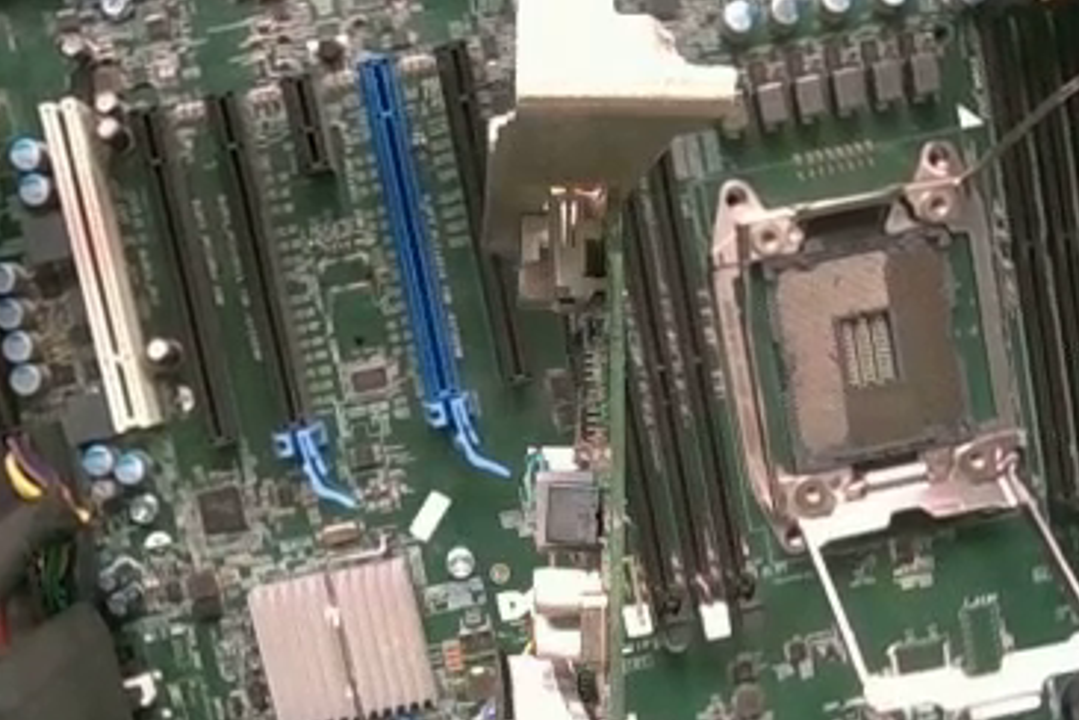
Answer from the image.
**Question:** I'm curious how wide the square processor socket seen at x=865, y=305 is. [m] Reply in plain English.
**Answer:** Side to side, the width of the square processor socket seen at x=865, y=305 is about 0.048 m.

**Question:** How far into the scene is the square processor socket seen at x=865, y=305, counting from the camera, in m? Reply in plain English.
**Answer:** The square processor socket seen at x=865, y=305 is at a depth of 0.316 m.

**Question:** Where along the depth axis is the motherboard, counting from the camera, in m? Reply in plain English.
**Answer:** Judging by eye, the motherboard is 0.319 m from the camera.

